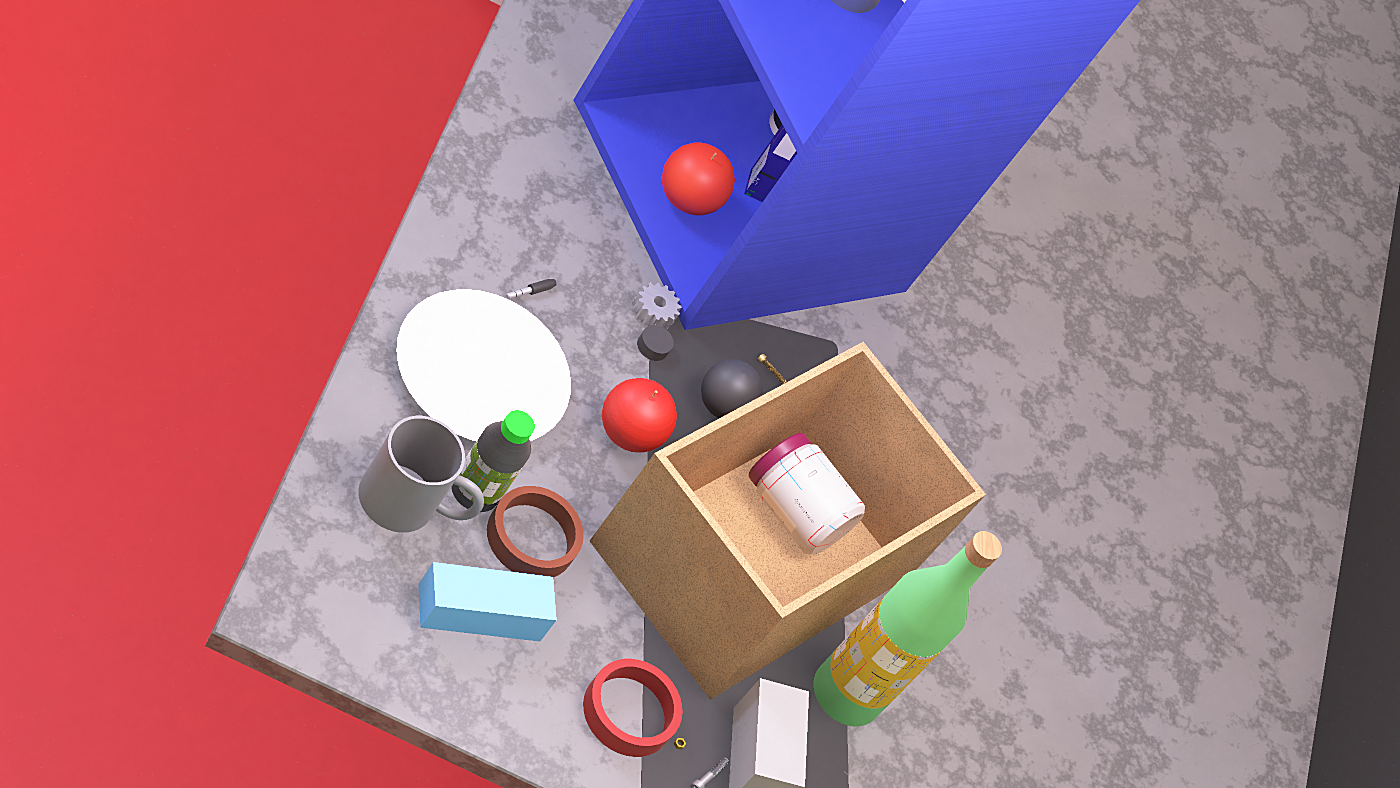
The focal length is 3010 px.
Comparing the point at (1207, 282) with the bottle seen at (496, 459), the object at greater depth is the point at (1207, 282).
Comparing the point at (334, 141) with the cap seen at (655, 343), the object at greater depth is the point at (334, 141).
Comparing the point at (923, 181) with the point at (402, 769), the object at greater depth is the point at (402, 769).
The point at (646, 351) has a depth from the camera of 10 feet.
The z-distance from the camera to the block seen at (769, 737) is 9 feet.
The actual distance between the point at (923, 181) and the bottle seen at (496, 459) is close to 2 feet.
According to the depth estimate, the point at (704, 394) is 10 feet from the camera.
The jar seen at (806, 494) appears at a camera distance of 10 feet.
